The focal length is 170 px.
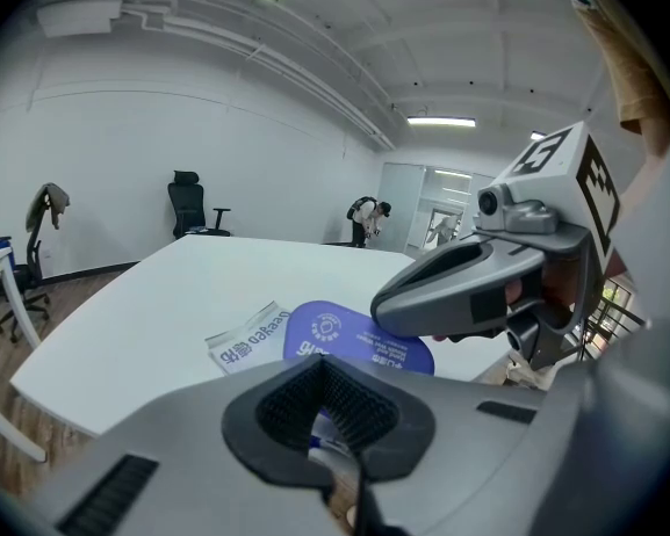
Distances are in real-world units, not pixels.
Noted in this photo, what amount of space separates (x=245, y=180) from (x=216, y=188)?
0.441 meters

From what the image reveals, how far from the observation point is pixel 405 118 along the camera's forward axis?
279.8 centimetres

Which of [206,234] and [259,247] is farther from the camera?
[206,234]

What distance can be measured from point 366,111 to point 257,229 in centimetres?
357.2

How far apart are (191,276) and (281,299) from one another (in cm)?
17.6

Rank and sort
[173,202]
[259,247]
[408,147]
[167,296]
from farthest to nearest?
[408,147] → [173,202] → [259,247] → [167,296]

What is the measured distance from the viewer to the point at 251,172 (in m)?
2.215

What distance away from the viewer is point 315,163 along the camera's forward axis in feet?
9.830

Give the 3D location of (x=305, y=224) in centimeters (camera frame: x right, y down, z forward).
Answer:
(-56.6, -86.5, 336.8)

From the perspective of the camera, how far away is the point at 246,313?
211 mm

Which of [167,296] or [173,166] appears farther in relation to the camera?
[173,166]

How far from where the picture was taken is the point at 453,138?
3262 millimetres

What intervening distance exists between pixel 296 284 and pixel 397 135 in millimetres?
5480

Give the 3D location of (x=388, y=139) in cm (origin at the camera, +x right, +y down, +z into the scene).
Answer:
(131.9, -306.5, 361.2)

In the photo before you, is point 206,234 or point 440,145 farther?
point 440,145

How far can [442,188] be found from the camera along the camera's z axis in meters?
3.721

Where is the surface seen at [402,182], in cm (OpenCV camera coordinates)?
(177.1, -221.7, 420.6)

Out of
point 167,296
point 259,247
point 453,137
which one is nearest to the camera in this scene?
point 167,296

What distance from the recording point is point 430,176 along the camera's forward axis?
12.577 feet

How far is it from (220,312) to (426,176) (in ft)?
16.412

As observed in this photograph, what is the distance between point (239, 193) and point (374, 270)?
2506mm

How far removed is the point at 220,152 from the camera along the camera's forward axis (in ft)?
5.827

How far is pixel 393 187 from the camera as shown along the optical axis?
4365mm
